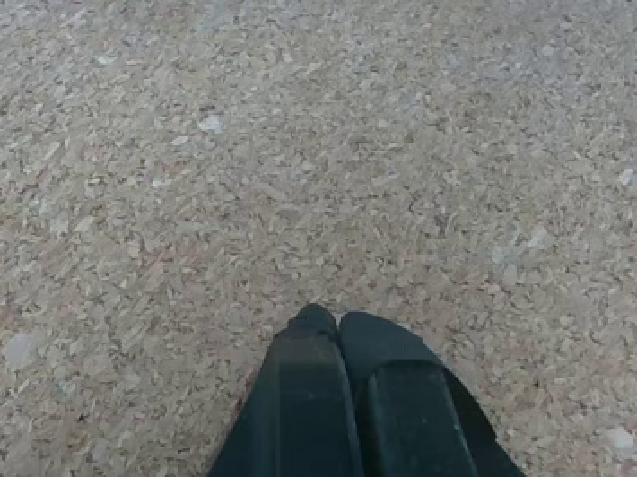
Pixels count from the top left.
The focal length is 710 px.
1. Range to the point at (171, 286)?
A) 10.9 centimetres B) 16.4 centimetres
A) 10.9 centimetres
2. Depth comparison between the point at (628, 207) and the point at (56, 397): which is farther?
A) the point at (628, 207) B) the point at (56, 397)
A) the point at (628, 207)
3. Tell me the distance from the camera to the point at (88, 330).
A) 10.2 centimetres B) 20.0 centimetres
A) 10.2 centimetres
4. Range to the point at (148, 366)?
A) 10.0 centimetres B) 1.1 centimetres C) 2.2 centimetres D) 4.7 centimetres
A) 10.0 centimetres
